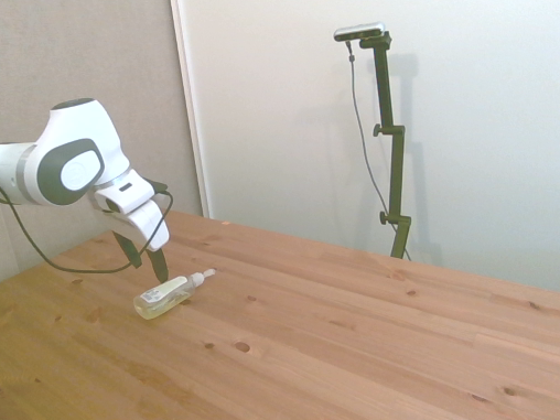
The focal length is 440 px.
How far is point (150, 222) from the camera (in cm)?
69.3
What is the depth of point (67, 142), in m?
0.629
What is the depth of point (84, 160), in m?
0.631
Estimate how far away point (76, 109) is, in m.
0.653
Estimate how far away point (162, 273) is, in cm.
78.2
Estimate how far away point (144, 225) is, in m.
0.687
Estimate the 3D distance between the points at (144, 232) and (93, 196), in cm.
10.7
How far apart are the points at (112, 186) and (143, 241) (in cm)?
10.4
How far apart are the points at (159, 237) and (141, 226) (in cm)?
3.8
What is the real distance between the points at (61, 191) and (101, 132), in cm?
11.7
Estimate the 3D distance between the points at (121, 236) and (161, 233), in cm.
14.7
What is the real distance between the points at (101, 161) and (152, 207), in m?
0.109
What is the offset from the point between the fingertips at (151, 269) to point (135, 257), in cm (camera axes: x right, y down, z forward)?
-3.5, -1.9, 2.0
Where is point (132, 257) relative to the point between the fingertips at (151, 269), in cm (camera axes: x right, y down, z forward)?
-3.9, -1.9, 1.6
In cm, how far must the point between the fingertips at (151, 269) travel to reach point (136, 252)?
4.7
